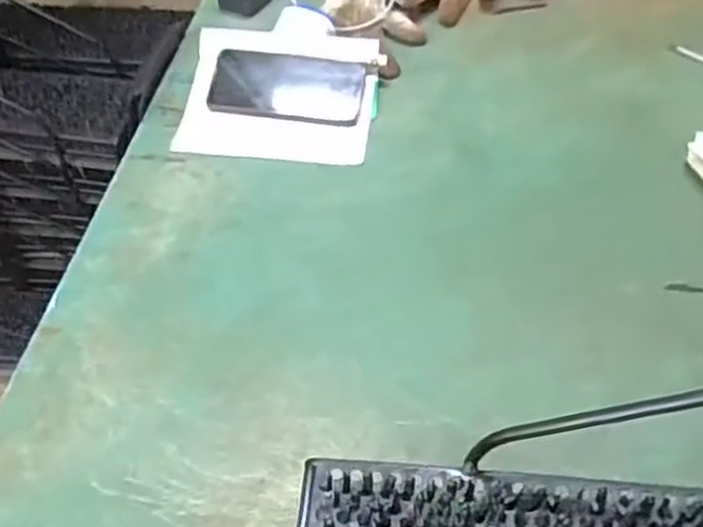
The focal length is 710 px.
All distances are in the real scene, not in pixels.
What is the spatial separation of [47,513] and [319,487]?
201mm

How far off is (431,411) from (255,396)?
0.130 m

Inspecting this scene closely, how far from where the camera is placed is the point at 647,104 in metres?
0.774

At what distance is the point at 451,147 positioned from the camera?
2.410 ft

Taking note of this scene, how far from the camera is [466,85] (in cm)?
80.5

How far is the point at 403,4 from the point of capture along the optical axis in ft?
2.911

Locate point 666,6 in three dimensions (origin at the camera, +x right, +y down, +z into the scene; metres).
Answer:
(0.389, -0.318, 0.894)

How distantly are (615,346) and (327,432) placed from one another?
0.232 metres

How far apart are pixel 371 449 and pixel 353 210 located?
0.248 meters

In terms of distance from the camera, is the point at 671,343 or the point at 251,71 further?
the point at 251,71

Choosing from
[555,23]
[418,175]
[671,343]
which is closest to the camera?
[671,343]

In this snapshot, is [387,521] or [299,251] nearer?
[387,521]

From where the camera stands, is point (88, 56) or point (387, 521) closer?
point (387, 521)

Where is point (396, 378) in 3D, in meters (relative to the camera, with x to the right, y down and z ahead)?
(0.034, 0.088, 0.542)

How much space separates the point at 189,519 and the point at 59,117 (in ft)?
2.533

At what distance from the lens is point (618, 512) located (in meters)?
0.395

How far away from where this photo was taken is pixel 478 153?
0.730m

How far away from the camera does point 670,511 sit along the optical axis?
1.296 feet

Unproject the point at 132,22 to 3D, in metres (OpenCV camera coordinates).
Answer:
(-0.383, -0.421, 1.232)

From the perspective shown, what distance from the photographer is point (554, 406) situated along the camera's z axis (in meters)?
0.521

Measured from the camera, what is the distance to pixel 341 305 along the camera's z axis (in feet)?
1.939

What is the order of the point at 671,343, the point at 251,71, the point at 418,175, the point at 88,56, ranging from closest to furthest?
the point at 671,343 → the point at 418,175 → the point at 251,71 → the point at 88,56
